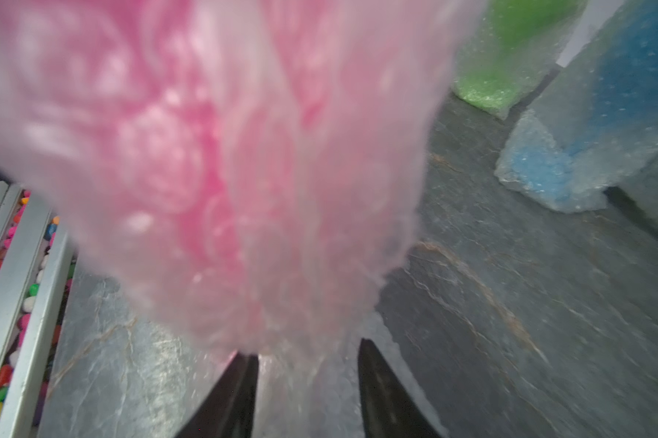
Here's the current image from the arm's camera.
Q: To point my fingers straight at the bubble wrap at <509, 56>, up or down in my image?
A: up
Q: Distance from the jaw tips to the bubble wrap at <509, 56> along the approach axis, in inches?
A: 9.4
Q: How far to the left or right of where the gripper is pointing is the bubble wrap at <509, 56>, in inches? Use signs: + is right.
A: +8.2
